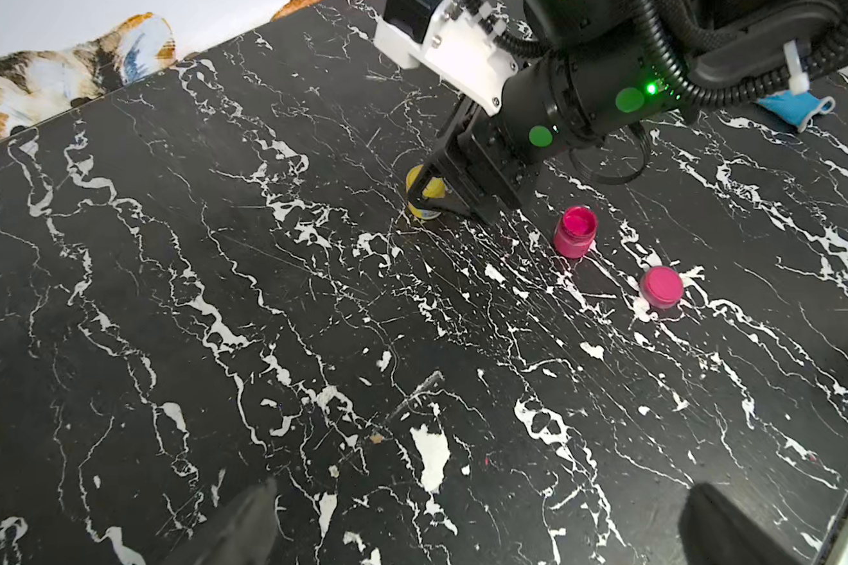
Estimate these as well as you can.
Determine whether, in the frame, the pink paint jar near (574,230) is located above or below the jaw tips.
The pink paint jar near (574,230) appears above the jaw tips in the frame.
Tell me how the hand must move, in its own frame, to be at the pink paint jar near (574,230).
It's 79 millimeters to the right, 56 millimeters down and 283 millimeters forward.
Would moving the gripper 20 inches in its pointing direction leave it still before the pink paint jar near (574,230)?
no
